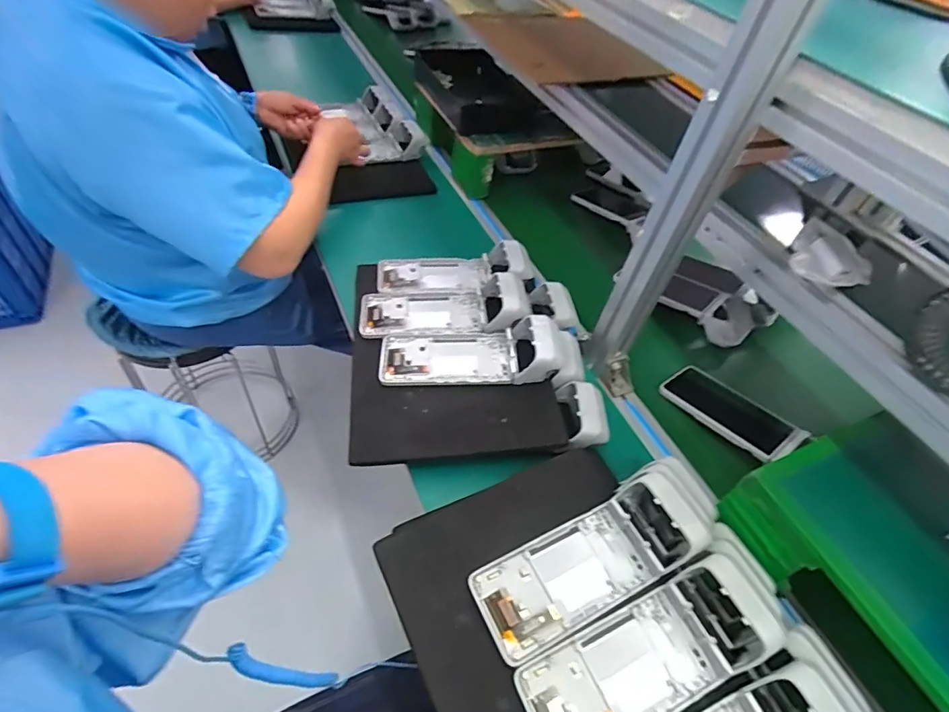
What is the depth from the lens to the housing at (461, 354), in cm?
62.1
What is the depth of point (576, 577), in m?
0.428
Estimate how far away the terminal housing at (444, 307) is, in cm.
67.4
